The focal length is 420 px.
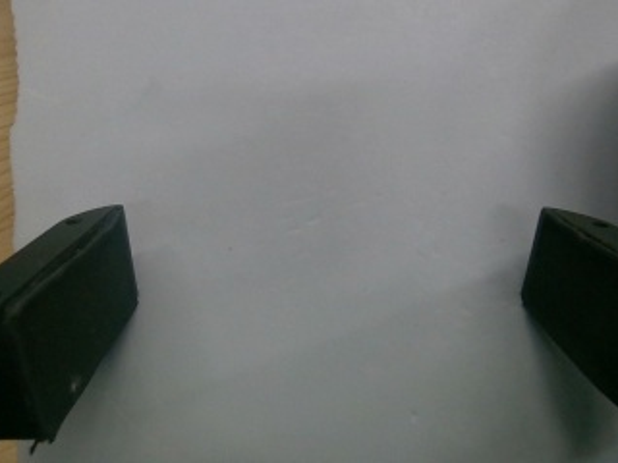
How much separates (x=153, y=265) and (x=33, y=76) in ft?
0.271

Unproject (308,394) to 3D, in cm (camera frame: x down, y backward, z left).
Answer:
(3.9, -9.9, 0.0)

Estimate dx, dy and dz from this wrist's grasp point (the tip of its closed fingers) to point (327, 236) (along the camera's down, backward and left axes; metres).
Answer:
(-0.001, -0.002, 0.003)

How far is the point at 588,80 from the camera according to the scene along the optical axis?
0.135 m

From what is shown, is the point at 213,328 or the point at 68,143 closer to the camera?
the point at 213,328

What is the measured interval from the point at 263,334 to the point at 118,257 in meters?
0.039

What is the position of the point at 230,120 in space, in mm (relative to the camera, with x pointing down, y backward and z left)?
(-34, -129, 24)

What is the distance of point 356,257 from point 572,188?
66 millimetres

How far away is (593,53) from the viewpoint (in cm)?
13.9

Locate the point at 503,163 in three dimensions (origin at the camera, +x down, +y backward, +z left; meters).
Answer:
(-0.020, -0.123, -0.057)

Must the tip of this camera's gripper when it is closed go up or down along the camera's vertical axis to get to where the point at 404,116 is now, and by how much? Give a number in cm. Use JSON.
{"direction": "up", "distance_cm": 3.7}

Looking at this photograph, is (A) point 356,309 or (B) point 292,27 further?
(B) point 292,27

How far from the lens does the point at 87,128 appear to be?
0.420 ft

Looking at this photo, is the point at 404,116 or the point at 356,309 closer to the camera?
the point at 356,309

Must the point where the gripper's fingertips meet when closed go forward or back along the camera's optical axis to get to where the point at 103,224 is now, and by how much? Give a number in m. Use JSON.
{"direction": "back", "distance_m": 0.028}

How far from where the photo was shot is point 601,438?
0.082m

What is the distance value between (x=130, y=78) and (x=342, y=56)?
70 millimetres

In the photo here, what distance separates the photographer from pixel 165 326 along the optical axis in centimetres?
10.4

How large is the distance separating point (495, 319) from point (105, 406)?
0.317ft

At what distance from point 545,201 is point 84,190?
13.2 cm

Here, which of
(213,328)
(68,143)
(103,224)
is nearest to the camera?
(103,224)

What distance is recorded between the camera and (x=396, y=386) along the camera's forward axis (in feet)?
0.327

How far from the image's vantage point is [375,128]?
0.128m

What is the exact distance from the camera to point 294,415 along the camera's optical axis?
3.84 inches

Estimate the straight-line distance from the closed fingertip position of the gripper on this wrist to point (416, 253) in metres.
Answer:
0.021

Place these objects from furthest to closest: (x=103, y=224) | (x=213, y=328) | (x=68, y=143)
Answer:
1. (x=68, y=143)
2. (x=213, y=328)
3. (x=103, y=224)

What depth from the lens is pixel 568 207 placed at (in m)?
0.116
